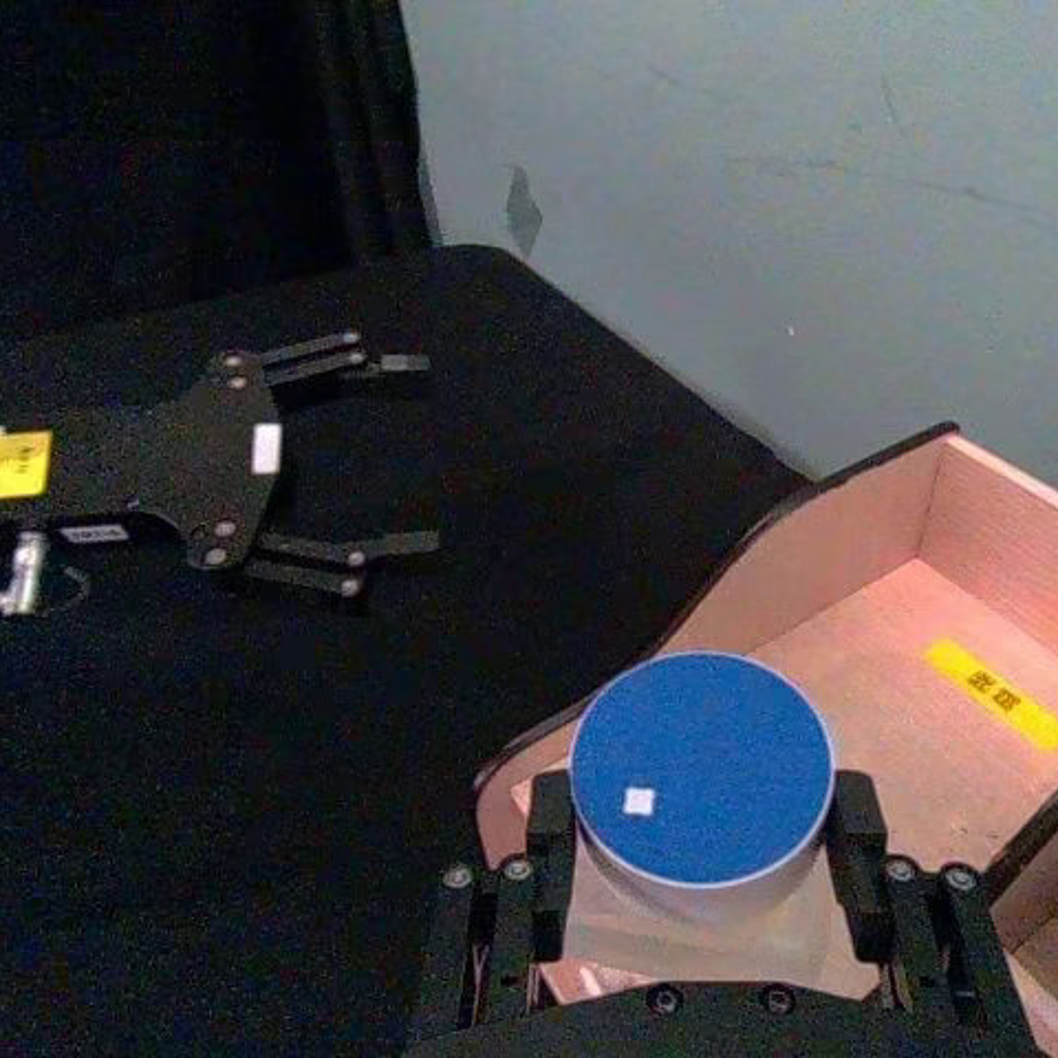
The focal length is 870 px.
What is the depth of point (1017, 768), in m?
0.25
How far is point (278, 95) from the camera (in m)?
0.79
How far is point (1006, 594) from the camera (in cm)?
29.5
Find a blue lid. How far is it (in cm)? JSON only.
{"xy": [699, 759], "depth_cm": 14.9}
